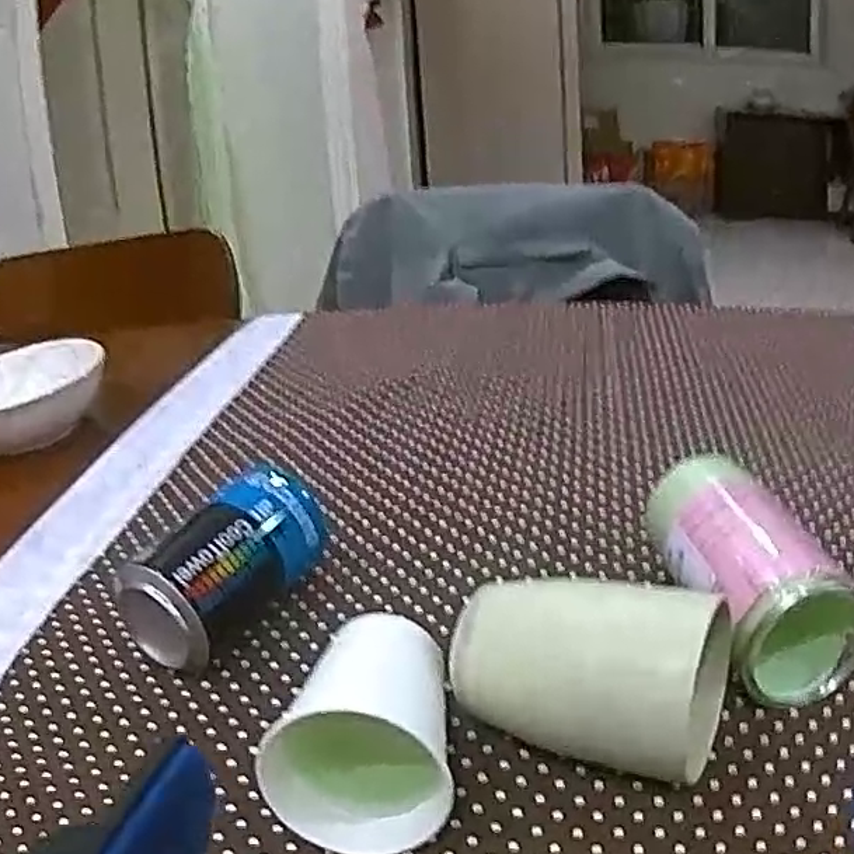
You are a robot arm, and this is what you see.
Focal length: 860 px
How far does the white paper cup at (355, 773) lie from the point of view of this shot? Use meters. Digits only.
0.325
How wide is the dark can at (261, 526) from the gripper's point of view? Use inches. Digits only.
2.4
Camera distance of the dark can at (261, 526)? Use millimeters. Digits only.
435
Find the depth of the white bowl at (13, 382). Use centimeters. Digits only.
71.4
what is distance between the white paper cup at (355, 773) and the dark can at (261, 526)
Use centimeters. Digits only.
16.2
